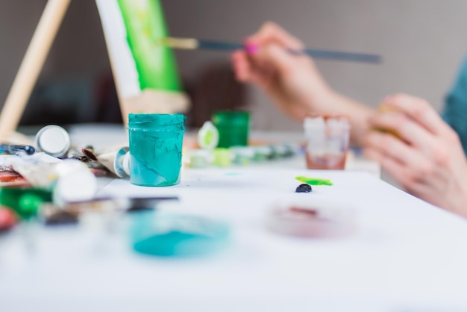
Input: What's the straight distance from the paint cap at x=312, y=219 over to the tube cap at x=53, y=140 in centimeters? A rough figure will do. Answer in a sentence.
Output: The distance is about 19 centimeters.
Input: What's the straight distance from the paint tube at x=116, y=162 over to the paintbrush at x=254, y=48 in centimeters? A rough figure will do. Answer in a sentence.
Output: The distance is about 31 centimeters.
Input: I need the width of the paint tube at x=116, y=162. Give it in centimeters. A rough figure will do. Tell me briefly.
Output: Close to 2 centimeters.
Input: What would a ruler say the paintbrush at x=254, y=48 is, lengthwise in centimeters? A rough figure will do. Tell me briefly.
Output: around 20 centimeters
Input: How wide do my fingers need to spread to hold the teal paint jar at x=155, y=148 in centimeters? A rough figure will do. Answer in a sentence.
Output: That'd be about 3 centimeters.
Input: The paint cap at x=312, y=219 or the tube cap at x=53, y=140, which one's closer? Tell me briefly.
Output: the paint cap
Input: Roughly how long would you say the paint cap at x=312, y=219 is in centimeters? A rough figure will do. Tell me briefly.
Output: Probably 4 centimeters.
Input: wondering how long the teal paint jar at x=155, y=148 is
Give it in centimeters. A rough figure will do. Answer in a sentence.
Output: I'd say 4 centimeters.
